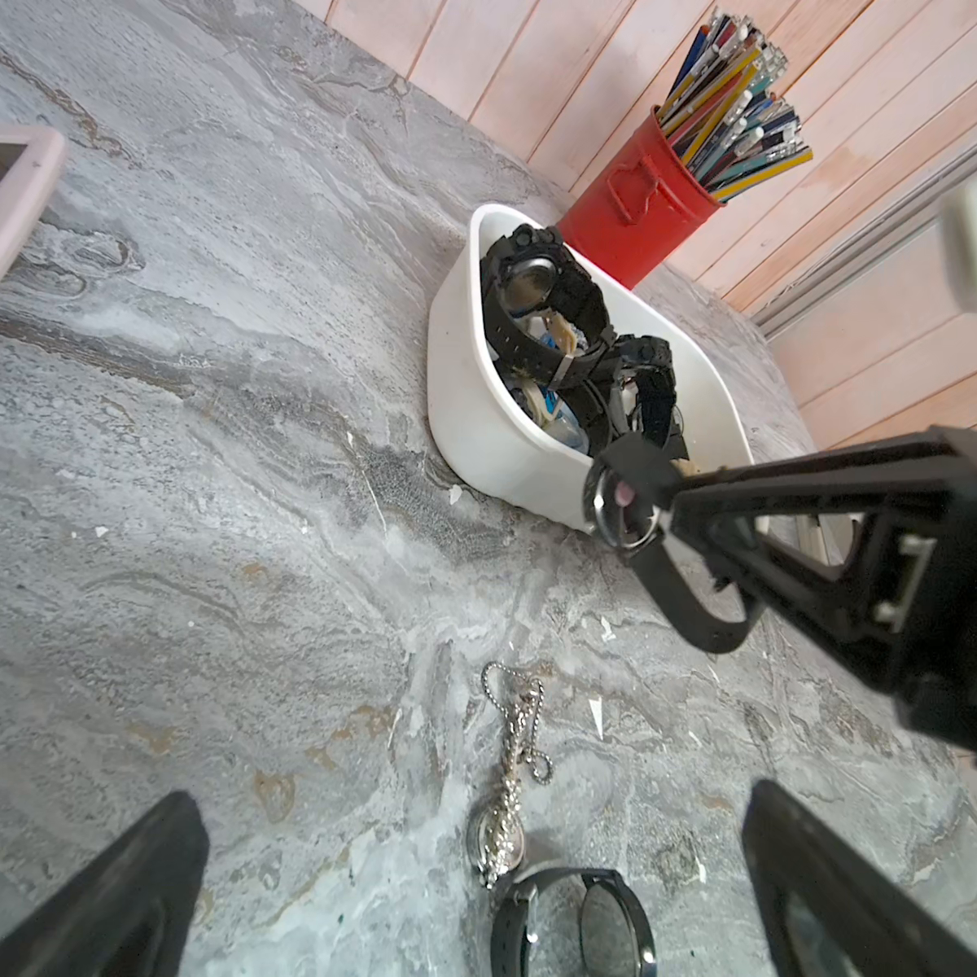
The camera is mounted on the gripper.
Input: On a round trip from its current spot to the plain-strapped black watch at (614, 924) and back, does the gripper's return leg head left in the camera view?
Output: yes
Input: If both were the same real size, which would look bigger in the photo: the red cup or the plain-strapped black watch?
Output: the plain-strapped black watch
Input: In a depth map from this camera where larger values mean farther, would the plain-strapped black watch have a larger value than the red cup?
Output: no
